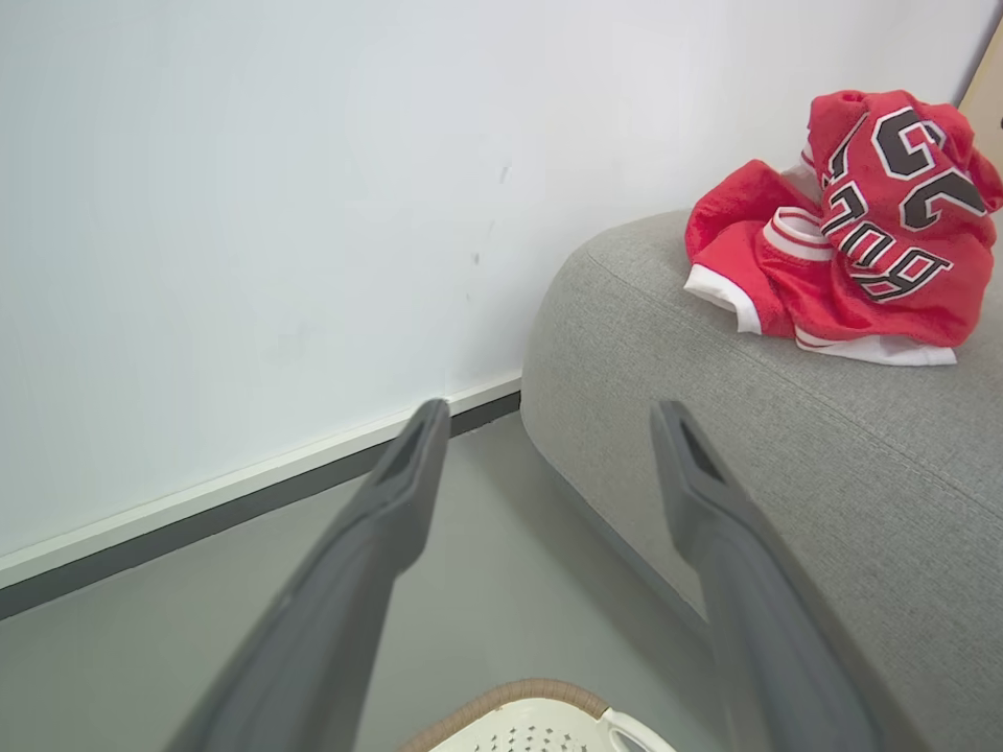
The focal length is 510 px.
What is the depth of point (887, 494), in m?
0.30
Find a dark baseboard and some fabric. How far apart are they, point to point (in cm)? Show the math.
Dark baseboard: pixel (130, 555), depth ≈ 47.0 cm
Fabric: pixel (901, 196), depth ≈ 30.9 cm
Gap in the image plane ≈ 68.5 cm
Depth gap = 47.0 − 30.9 = 16.1 cm
Total distance = √(gap in the image plane² + depth gap²) = √(68.5² + 16.1²) = 70.4 cm
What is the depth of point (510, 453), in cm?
67.7
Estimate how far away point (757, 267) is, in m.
0.35
